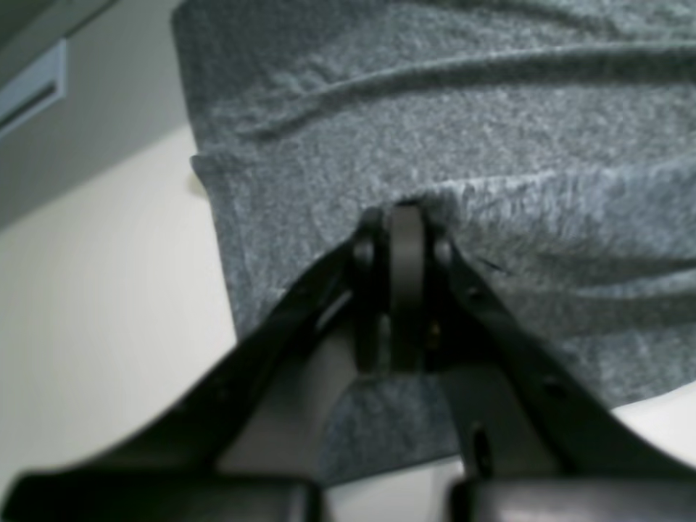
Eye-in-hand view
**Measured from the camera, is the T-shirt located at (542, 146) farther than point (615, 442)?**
yes

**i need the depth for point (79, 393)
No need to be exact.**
30cm

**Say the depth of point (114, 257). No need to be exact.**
32cm

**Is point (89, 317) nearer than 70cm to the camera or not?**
yes

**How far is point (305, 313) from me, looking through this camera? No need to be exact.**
8cm

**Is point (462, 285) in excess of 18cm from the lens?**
no

